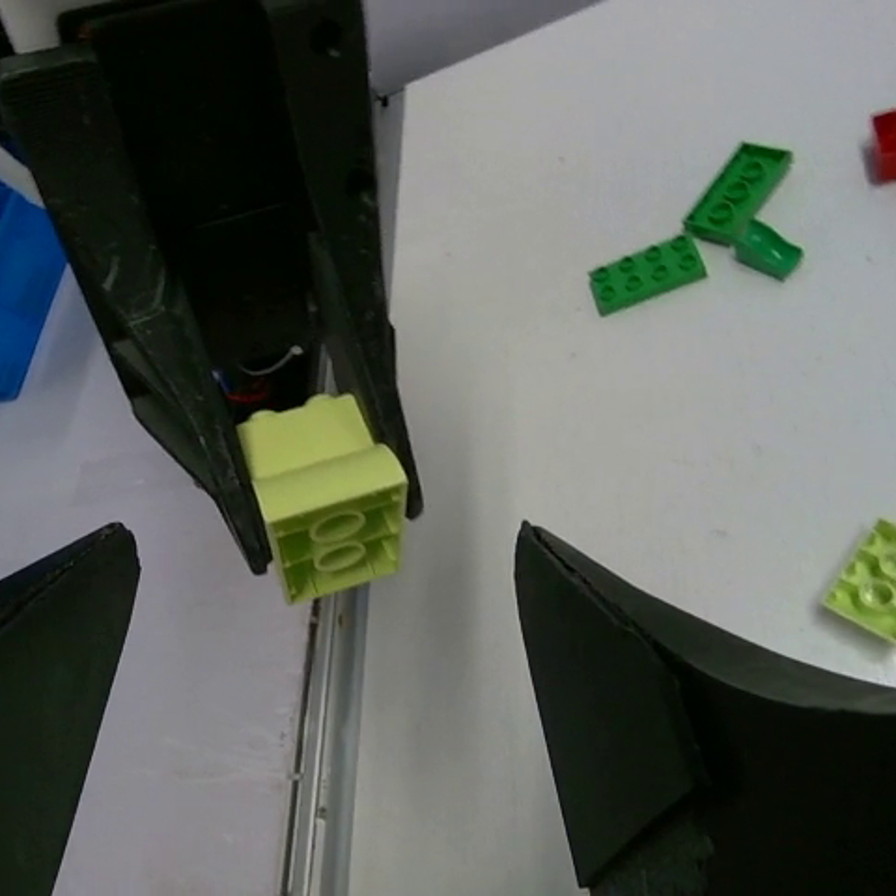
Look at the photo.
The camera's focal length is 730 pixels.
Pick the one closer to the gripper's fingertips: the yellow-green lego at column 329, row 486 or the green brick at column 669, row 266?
yellow-green lego
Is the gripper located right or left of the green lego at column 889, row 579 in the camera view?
left
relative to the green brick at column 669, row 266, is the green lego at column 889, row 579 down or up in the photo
down
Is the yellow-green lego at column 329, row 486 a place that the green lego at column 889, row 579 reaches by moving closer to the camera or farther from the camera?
closer
